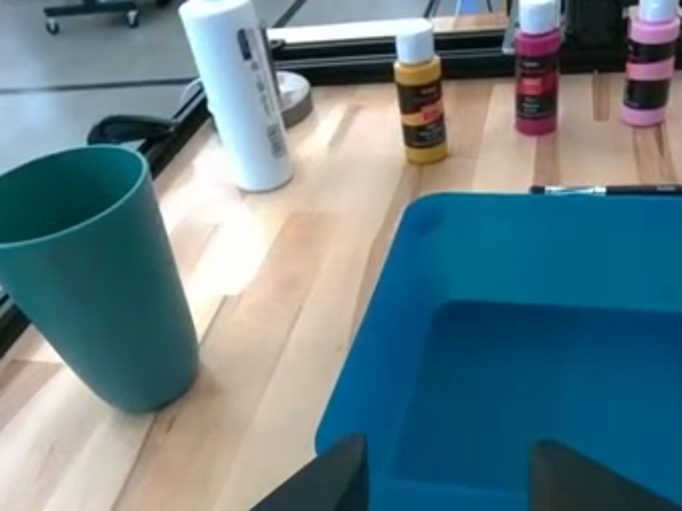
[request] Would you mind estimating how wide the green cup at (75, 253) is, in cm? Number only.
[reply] 7.4
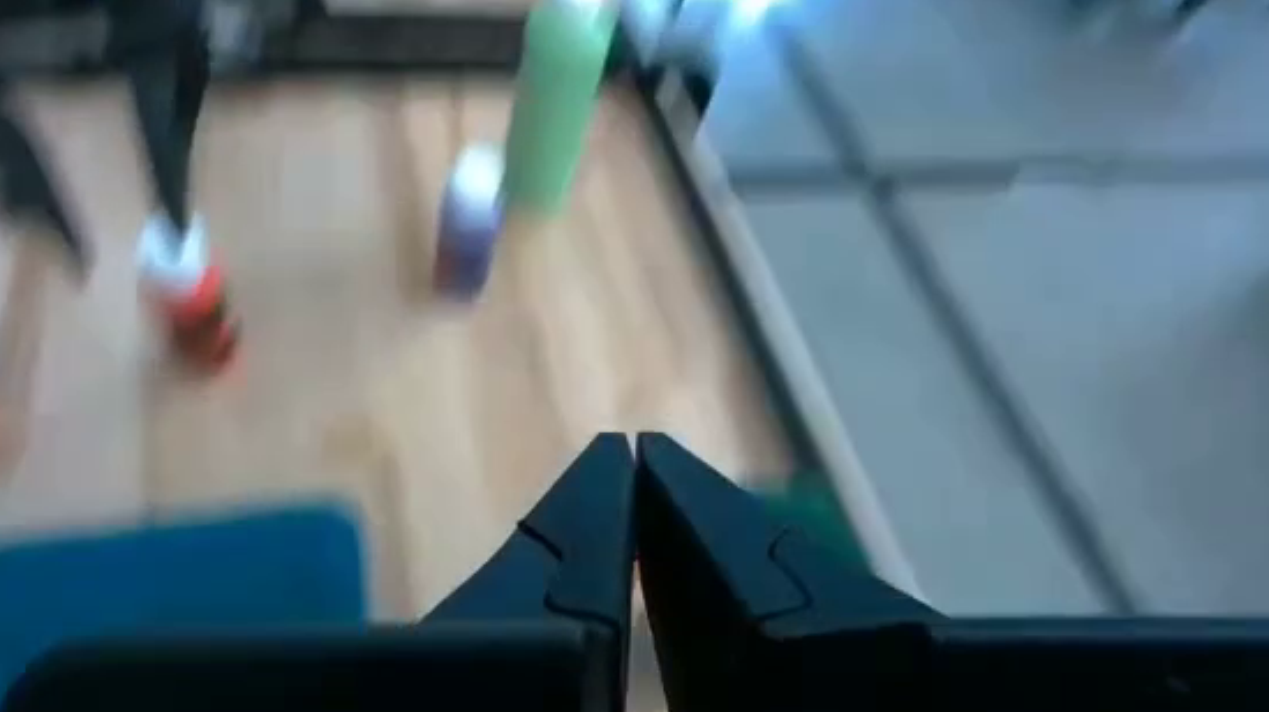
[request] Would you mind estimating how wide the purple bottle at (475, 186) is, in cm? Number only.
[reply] 3.3
